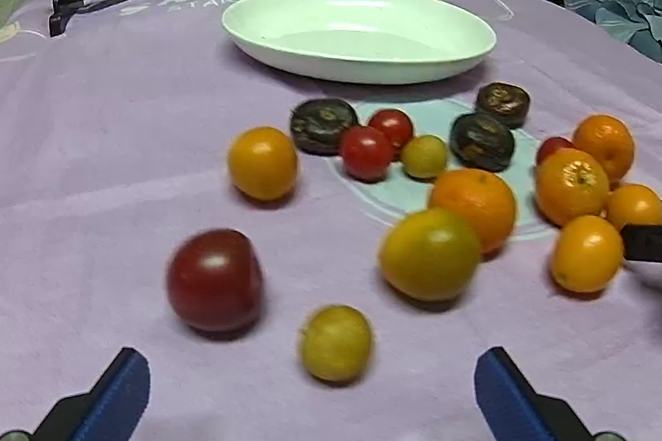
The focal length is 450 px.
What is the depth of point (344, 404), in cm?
14.8
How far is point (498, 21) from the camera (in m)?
0.48
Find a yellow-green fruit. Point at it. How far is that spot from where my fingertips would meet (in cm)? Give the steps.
Where the fingertips would meet: at (309, 345), depth ≈ 13.1 cm
Yellow-green fruit: at (337, 336), depth ≈ 14.7 cm
Ahead = object depth - fingertip depth = 14.7 - 13.1 = 1.6 cm
Right of the fingertips ≈ 0.9 cm
Down from the fingertips ≈ 0.2 cm
Distance = √(ahead² + right² + down²) = √(1.6² + 0.9² + 0.2²) = 1.8 cm
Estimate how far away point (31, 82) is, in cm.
34.1
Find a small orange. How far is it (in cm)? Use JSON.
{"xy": [570, 180], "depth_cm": 20.5}
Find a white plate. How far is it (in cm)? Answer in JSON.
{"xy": [345, 34], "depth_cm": 41.6}
